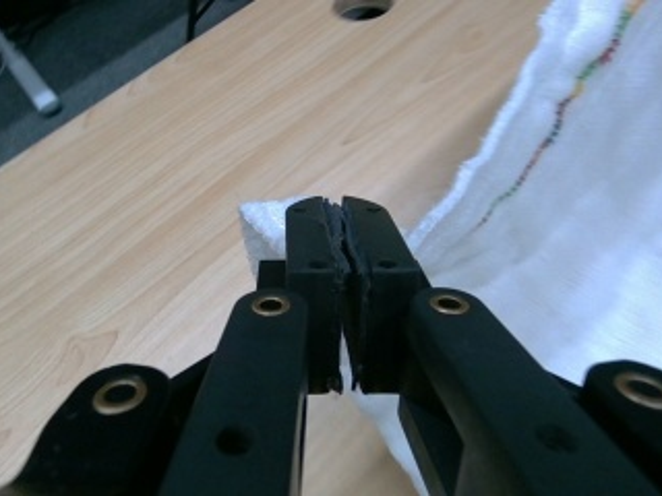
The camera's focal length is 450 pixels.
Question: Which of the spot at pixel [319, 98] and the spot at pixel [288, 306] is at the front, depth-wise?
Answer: spot at pixel [288, 306]

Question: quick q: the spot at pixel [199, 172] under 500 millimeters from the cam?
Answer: Yep.

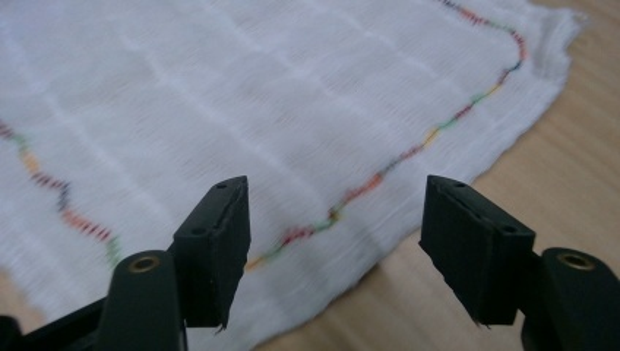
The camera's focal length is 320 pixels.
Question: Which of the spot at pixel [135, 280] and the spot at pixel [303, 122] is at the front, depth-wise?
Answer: spot at pixel [135, 280]

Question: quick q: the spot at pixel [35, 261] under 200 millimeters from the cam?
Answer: Yep.

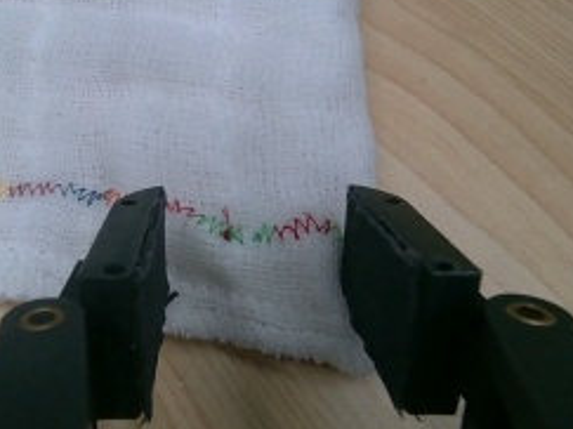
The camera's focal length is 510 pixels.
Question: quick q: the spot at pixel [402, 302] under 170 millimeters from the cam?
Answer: Yep.

